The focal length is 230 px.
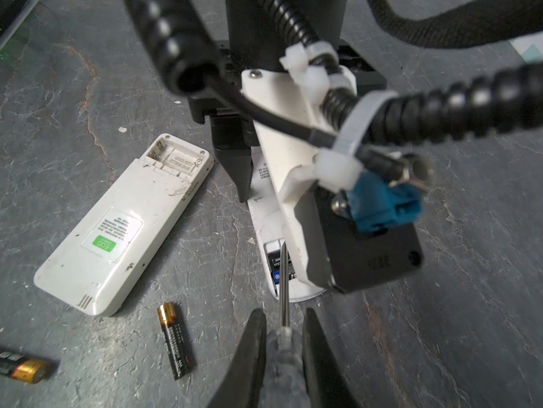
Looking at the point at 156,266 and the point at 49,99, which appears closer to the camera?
the point at 156,266

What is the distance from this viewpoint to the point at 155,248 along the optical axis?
18.0cm

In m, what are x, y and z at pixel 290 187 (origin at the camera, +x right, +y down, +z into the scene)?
(0.007, -0.005, 0.076)

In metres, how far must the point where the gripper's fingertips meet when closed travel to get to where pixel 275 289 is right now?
0.076

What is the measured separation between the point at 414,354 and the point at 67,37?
469 mm

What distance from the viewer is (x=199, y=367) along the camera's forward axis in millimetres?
156

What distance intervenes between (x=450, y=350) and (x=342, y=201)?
0.181m

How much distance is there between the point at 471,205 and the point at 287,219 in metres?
0.230

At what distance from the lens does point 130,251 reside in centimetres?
16.7

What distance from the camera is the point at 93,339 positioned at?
0.528ft

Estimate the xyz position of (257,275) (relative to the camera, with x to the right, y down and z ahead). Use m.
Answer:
(-0.010, 0.051, 0.181)

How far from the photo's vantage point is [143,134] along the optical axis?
23.1 centimetres

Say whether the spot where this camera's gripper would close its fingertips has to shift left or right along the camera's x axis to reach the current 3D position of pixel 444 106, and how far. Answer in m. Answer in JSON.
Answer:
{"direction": "right", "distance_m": 0.027}

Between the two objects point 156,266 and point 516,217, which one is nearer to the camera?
point 156,266

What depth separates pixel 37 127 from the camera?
0.227 metres

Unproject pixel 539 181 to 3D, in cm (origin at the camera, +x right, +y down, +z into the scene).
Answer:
(29.3, -2.3, 23.2)

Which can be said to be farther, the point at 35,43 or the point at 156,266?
the point at 35,43

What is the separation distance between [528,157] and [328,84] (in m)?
0.337

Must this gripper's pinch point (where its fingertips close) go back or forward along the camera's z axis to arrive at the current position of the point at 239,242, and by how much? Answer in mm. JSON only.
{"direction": "forward", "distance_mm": 95}

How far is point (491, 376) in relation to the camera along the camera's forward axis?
16.0 centimetres

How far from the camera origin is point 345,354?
0.162m

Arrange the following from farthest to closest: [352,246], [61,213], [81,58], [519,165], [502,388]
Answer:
[81,58] > [519,165] > [61,213] > [502,388] > [352,246]

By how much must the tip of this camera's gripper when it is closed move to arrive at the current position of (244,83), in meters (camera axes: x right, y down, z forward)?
(-0.016, -0.097, 0.004)

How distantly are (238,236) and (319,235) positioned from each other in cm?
13.4

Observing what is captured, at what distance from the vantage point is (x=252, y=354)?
6.4 cm

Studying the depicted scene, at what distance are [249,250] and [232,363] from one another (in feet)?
0.416

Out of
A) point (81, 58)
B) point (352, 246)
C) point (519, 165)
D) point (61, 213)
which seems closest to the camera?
point (352, 246)
